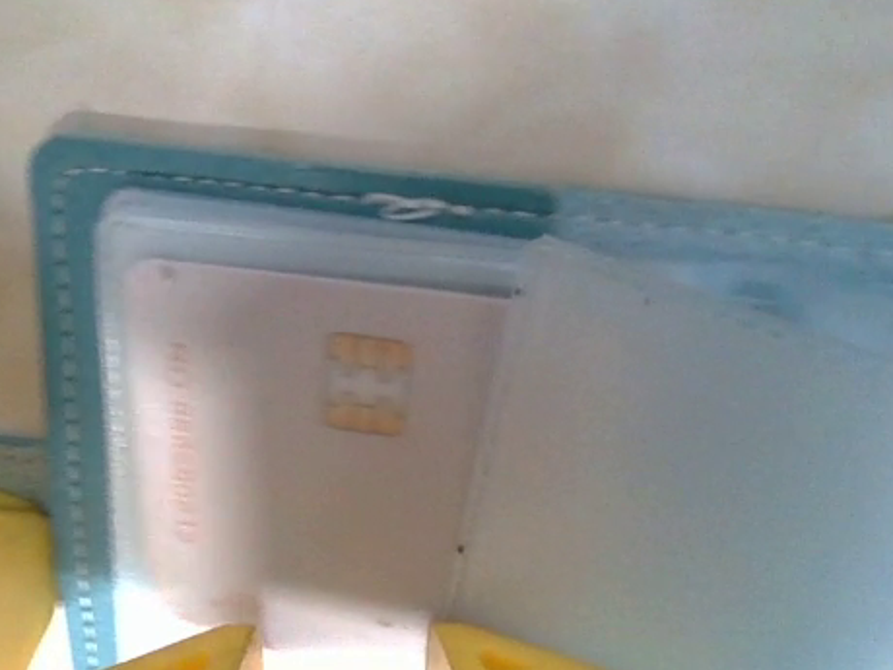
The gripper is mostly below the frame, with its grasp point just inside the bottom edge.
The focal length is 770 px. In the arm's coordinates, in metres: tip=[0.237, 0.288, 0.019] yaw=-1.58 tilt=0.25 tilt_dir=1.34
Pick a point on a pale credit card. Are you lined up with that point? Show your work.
Pale credit card: at (303, 441)
Spot straight below the gripper: (354, 639)
Gap right in the image ~ -0.005 m
Gap up in the image ~ 0.028 m
Image right, in the arm's axes = (cos(yaw), sin(yaw)) = (cos(-1.58), sin(-1.58)) = (-0.009, -1.000)
Image up, in the arm's axes = (-sin(yaw), cos(yaw)) = (1.000, -0.009)
Move = gap right * image right + gap up * image up = -0.005 * (-0.009, -1.000) + 0.028 * (1.000, -0.009) = (0.028, 0.005) m
Target = tip + move = (0.237, 0.288) + (0.028, 0.005) = (0.265, 0.293) m
Distance to move = sqrt(0.028**2 + 0.005**2) = 0.028 m
Lined up (within 0.02 m)? 0.028 >= 0.02, so no
